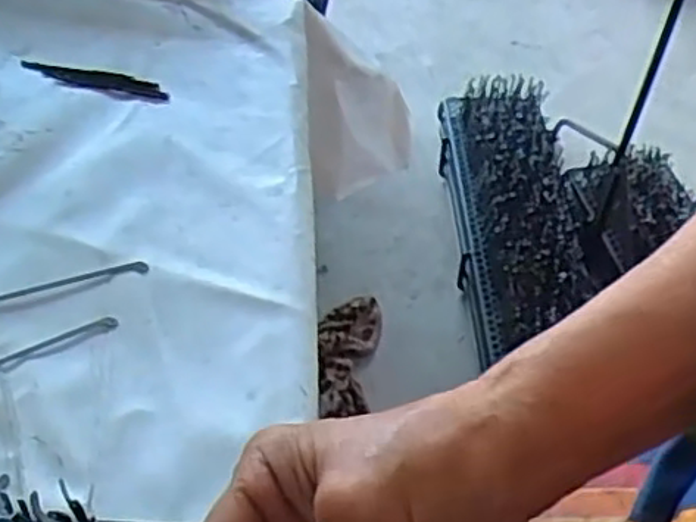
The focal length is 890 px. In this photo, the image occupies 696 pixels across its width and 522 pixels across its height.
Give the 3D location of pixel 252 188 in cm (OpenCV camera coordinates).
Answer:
(-6.4, -4.8, 59.0)

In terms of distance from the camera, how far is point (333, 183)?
32.91 inches

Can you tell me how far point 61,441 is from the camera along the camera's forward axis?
1.544ft

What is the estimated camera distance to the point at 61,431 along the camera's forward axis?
1.556ft

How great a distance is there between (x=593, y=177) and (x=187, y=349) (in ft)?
2.82

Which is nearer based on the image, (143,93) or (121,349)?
(121,349)

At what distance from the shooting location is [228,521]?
0.941 ft

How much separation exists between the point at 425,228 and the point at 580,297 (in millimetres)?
303

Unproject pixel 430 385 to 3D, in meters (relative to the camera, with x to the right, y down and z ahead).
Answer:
(0.103, 0.157, 1.116)

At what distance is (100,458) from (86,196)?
0.19 meters

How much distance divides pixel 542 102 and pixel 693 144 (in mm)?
320

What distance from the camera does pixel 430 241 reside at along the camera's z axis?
1288mm

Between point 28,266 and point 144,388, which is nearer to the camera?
point 144,388

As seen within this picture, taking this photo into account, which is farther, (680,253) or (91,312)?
(91,312)

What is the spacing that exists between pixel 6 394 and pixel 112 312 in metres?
0.08

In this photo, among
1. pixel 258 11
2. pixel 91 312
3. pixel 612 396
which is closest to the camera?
pixel 612 396

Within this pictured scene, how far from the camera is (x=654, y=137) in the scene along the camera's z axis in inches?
56.47

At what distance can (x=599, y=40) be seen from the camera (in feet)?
5.24

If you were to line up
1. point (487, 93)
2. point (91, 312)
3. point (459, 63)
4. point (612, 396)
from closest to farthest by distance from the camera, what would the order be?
point (612, 396), point (91, 312), point (487, 93), point (459, 63)

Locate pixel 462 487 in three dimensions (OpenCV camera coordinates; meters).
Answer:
(0.036, 0.071, 0.277)

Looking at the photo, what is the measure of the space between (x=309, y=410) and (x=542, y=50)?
1.25 m

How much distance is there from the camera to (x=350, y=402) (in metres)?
1.08

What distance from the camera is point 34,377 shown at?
1.629 feet
